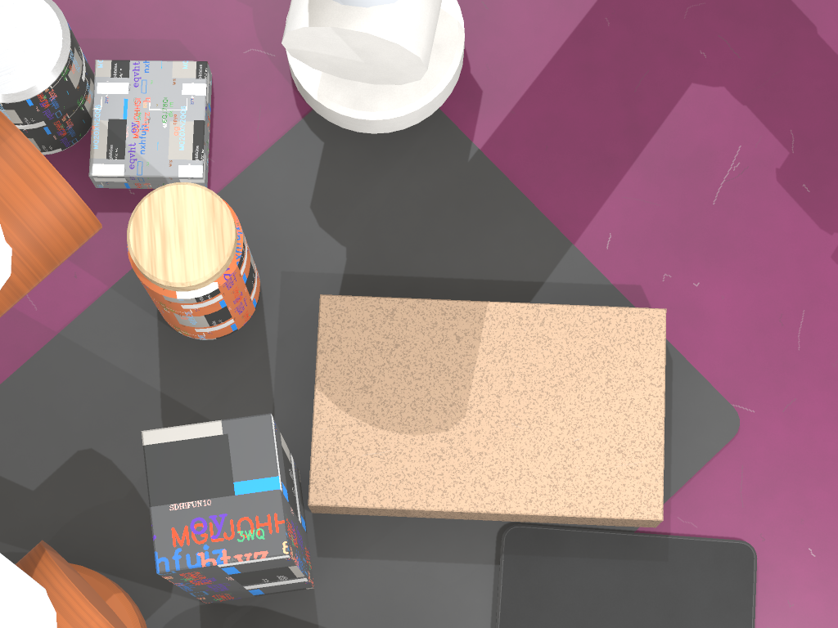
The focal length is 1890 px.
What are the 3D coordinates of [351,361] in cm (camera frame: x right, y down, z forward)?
(-4.1, 2.9, 114.3)

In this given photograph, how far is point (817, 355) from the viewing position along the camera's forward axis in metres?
1.18

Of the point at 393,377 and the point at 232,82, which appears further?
the point at 232,82

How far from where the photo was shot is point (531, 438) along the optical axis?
44.57 inches

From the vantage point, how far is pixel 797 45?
4.033 ft

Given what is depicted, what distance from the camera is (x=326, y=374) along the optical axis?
114.2 centimetres

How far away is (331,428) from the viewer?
44.65 inches

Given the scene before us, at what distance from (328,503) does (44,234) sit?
0.27m

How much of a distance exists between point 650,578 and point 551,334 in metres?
0.16

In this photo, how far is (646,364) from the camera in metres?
1.14

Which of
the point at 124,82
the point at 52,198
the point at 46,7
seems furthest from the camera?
the point at 124,82

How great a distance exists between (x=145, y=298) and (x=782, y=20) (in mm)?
449

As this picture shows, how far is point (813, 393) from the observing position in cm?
117.9

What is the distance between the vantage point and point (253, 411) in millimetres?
1177

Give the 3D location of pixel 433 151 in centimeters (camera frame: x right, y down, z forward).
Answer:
(0.9, -10.4, 121.3)

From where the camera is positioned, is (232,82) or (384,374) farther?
(232,82)

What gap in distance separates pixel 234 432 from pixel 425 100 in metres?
0.32
